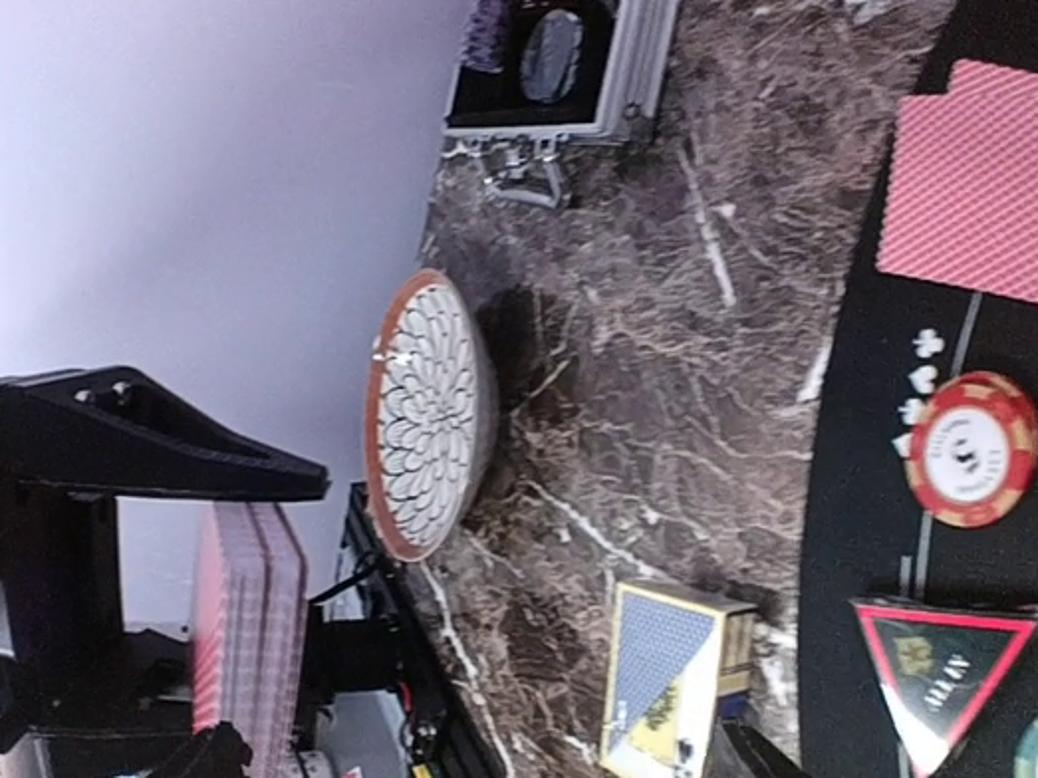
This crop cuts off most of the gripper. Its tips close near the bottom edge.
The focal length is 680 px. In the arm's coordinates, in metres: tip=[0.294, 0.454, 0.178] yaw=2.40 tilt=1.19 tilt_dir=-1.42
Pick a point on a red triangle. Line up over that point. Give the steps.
Red triangle: at (935, 699)
Spot straight below the gripper: (937, 641)
Error right in the picture ≈ 0.001 m
Error up in the picture ≈ -0.018 m
Picture right, in the arm's axes = (cos(yaw), sin(yaw)) = (cos(2.40), sin(2.40)) = (-0.737, 0.675)
Picture up, in the arm's axes = (-sin(yaw), cos(yaw)) = (-0.675, -0.737)
Move = error right × picture right + error up × picture up = 0.001 × (-0.737, 0.675) + (-0.018) × (-0.675, -0.737) = (0.011, 0.014) m
New position = tip + move = (0.294, 0.454) + (0.011, 0.014) = (0.305, 0.468) m
Length of the move = √(0.011² + 0.014²) = 0.018 m
Lined up to begin with (within 0.02 m)? 0.018 < 0.02, so yes
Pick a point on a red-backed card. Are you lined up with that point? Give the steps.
Red-backed card: at (1011, 183)
Spot straight below the gripper: (937, 641)
Error right in the picture ≈ 0.042 m
Error up in the picture ≈ 0.130 m
Picture right, in the arm's axes = (cos(yaw), sin(yaw)) = (cos(2.40), sin(2.40)) = (-0.737, 0.675)
Picture up, in the arm's axes = (-sin(yaw), cos(yaw)) = (-0.675, -0.737)
Move = error right × picture right + error up × picture up = 0.042 × (-0.737, 0.675) + 0.130 × (-0.675, -0.737) = (-0.119, -0.067) m
New position = tip + move = (0.294, 0.454) + (-0.119, -0.067) = (0.175, 0.387) m
Length of the move = √((-0.119)² + (-0.067)²) = 0.137 m
Lined up (within 0.02 m)? 0.137 ≥ 0.02, so no
